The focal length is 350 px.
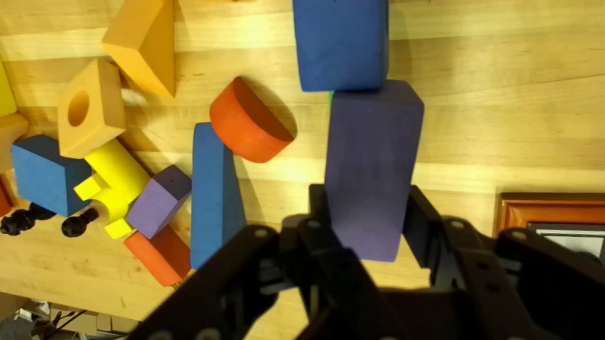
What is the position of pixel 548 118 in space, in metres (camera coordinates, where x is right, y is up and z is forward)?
(0.191, 0.040, 0.269)

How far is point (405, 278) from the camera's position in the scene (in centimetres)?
36.6

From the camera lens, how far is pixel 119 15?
0.295m

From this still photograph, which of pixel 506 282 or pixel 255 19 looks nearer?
pixel 506 282

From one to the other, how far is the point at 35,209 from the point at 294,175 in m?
0.343

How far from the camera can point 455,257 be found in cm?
10.1

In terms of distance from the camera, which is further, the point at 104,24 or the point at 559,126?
the point at 104,24

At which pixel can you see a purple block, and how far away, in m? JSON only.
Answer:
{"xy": [375, 151], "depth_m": 0.142}

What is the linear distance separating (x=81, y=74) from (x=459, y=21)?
34.6 cm

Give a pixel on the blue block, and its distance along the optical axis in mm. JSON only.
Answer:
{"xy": [340, 47], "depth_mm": 143}

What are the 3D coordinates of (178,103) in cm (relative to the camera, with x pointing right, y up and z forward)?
(-12.7, 6.8, 35.3)

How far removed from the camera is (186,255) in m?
0.428

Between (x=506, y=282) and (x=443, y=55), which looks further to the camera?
(x=443, y=55)

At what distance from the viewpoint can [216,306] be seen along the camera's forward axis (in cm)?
8.5

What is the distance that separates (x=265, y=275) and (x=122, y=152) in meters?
0.328

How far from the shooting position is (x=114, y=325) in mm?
2026

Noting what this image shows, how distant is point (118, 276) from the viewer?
0.502 metres

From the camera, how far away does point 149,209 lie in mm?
374

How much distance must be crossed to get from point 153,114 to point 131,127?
0.120 ft
